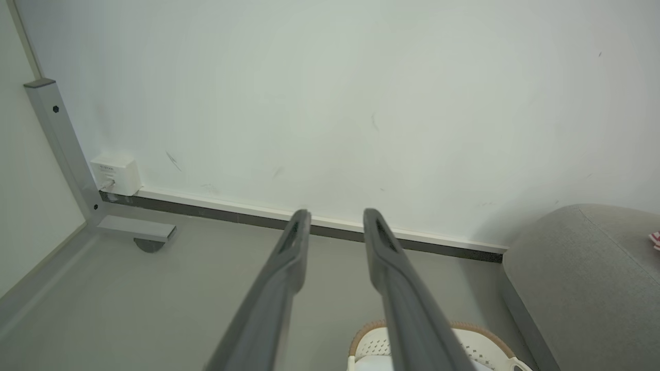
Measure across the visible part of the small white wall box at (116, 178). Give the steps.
True span ≈ 10.8 cm
Opposite edges: (110, 154), (121, 194)
Apparent span = √((121 - 110)² + (194 - 154)²) = 41 px
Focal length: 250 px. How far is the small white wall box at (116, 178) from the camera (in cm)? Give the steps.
Depth = focal length · true span / apparent span = 250 · 10.8 / 41 = 65.9 cm
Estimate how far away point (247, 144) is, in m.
0.62
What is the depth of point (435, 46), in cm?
48.4
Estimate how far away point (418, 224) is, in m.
0.75
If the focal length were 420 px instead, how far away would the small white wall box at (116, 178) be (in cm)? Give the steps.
Depth = focal length · true span / apparent span = 420 · 10.8 / 41 = 110.6 cm
